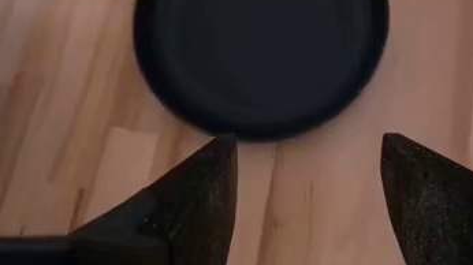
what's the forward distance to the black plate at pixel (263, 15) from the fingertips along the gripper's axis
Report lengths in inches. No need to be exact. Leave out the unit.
10

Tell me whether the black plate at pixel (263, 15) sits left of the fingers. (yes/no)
Yes.

